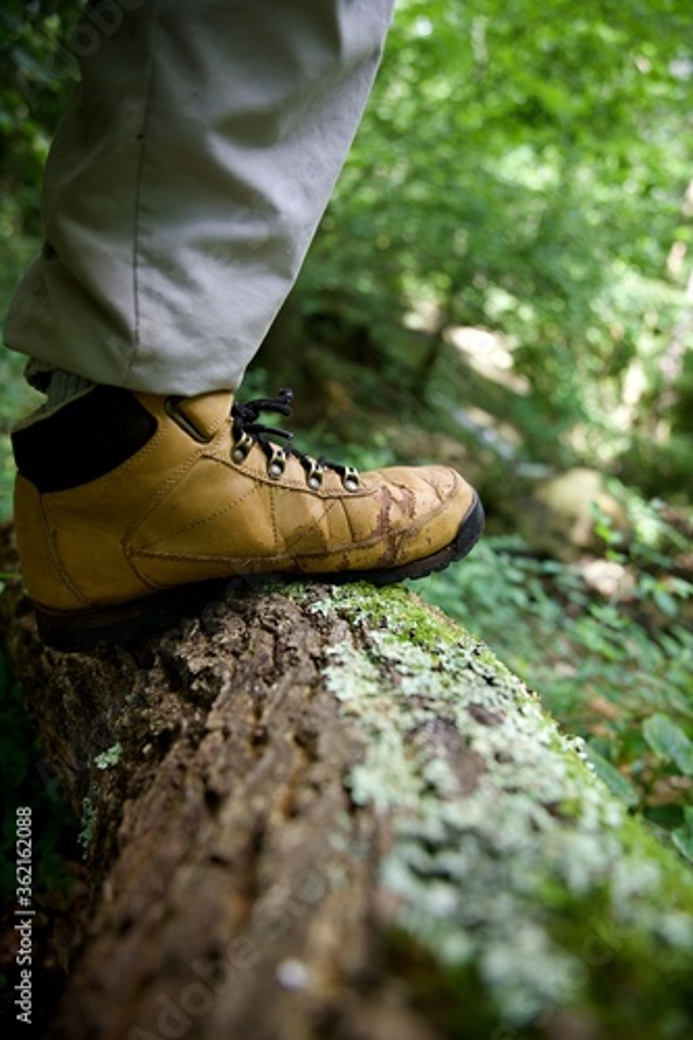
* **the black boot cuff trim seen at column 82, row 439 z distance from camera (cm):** 58
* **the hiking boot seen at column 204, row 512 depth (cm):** 61
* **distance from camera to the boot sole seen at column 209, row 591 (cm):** 67
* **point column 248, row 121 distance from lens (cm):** 55
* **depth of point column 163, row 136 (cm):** 53
